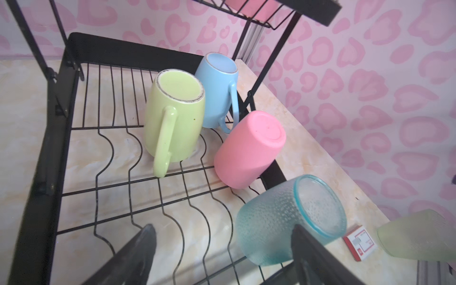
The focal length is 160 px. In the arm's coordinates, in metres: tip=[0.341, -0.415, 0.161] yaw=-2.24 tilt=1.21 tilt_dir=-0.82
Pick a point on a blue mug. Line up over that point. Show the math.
Blue mug: at (217, 72)
Going straight down, the gripper lands at: (182, 260)
Offset right in the image ≈ -0.003 m
Offset up in the image ≈ 0.208 m
Image right, in the arm's axes = (cos(yaw), sin(yaw)) = (cos(-2.24), sin(-2.24)) = (-0.620, -0.784)
Image up, in the arm's axes = (-sin(yaw), cos(yaw)) = (0.784, -0.620)
Move = offset right × image right + offset up × image up = -0.003 × (-0.620, -0.784) + 0.208 × (0.784, -0.620) = (0.165, -0.127) m
Target = tip + move = (0.341, -0.415) + (0.165, -0.127) = (0.506, -0.542) m
Length of the move = √(0.165² + (-0.127)²) = 0.208 m
Lined up before moving (within 0.02 m)? 0.208 ≥ 0.02, so no
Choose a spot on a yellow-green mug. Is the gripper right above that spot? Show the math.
Yellow-green mug: at (174, 105)
Going straight down, the gripper lands at: (182, 260)
Offset right in the image ≈ -0.049 m
Offset up in the image ≈ 0.118 m
Image right, in the arm's axes = (cos(yaw), sin(yaw)) = (cos(-2.24), sin(-2.24)) = (-0.620, -0.784)
Image up, in the arm's axes = (-sin(yaw), cos(yaw)) = (0.784, -0.620)
Move = offset right × image right + offset up × image up = -0.049 × (-0.620, -0.784) + 0.118 × (0.784, -0.620) = (0.123, -0.035) m
Target = tip + move = (0.341, -0.415) + (0.123, -0.035) = (0.464, -0.450) m
Length of the move = √(0.123² + (-0.035)²) = 0.128 m
Lined up (within 0.02 m)? 0.128 ≥ 0.02, so no
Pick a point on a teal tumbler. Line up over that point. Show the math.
Teal tumbler: at (303, 202)
Going straight down, the gripper lands at: (182, 260)
Offset right in the image ≈ 0.084 m
Offset up in the image ≈ 0.032 m
Image right, in the arm's axes = (cos(yaw), sin(yaw)) = (cos(-2.24), sin(-2.24)) = (-0.620, -0.784)
Image up, in the arm's axes = (-sin(yaw), cos(yaw)) = (0.784, -0.620)
Move = offset right × image right + offset up × image up = 0.084 × (-0.620, -0.784) + 0.032 × (0.784, -0.620) = (-0.027, -0.086) m
Target = tip + move = (0.341, -0.415) + (-0.027, -0.086) = (0.314, -0.501) m
Length of the move = √((-0.027)² + (-0.086)²) = 0.090 m
Lined up before moving (within 0.02 m)? 0.090 ≥ 0.02, so no
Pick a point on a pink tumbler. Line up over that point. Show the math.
Pink tumbler: at (247, 152)
Going straight down, the gripper lands at: (182, 260)
Offset right in the image ≈ 0.052 m
Offset up in the image ≈ 0.101 m
Image right, in the arm's axes = (cos(yaw), sin(yaw)) = (cos(-2.24), sin(-2.24)) = (-0.620, -0.784)
Image up, in the arm's axes = (-sin(yaw), cos(yaw)) = (0.784, -0.620)
Move = offset right × image right + offset up × image up = 0.052 × (-0.620, -0.784) + 0.101 × (0.784, -0.620) = (0.047, -0.103) m
Target = tip + move = (0.341, -0.415) + (0.047, -0.103) = (0.388, -0.518) m
Length of the move = √(0.047² + (-0.103)²) = 0.113 m
Lined up before moving (within 0.02 m)? 0.113 ≥ 0.02, so no
